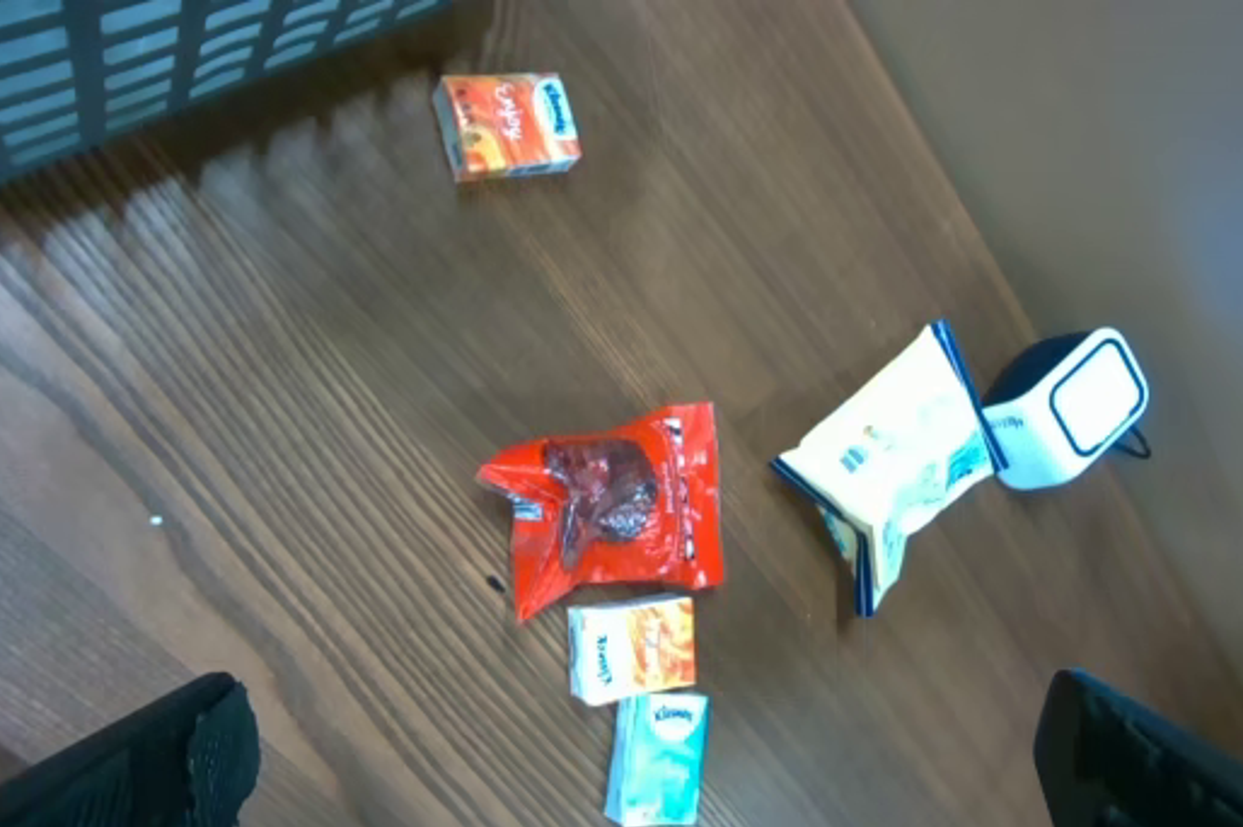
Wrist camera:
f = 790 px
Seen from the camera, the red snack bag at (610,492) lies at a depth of 42.5 cm.
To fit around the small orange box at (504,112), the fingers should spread 7.5 cm.
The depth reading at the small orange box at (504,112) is 43.6 cm.
